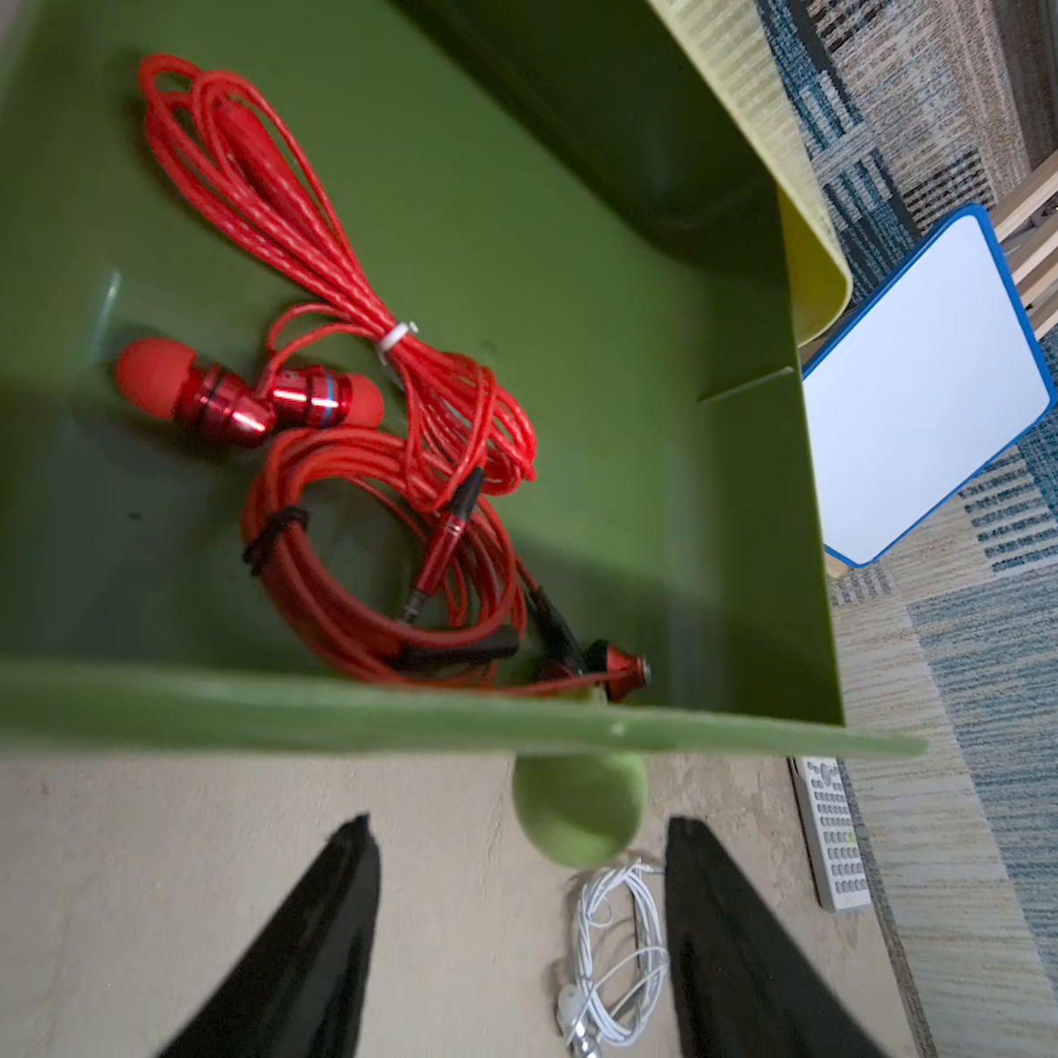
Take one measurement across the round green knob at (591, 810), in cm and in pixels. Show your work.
Physical size ≈ 2.1 cm
Opposite edges: (516, 813), (645, 809)
Size in the image = √((645 − 516)² + (813 − 809)²) = 129 px
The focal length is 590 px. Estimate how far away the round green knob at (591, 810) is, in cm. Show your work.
Depth = focal length × physical size ÷ size in the image = 590 × 2.1 ÷ 129 = 9.6 cm
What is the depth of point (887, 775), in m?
0.620
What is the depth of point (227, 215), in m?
0.108
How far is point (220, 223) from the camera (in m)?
0.108
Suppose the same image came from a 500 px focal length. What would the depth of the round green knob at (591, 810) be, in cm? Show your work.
Depth = focal length × physical size ÷ size in the image = 500 × 2.1 ÷ 129 = 8.1 cm
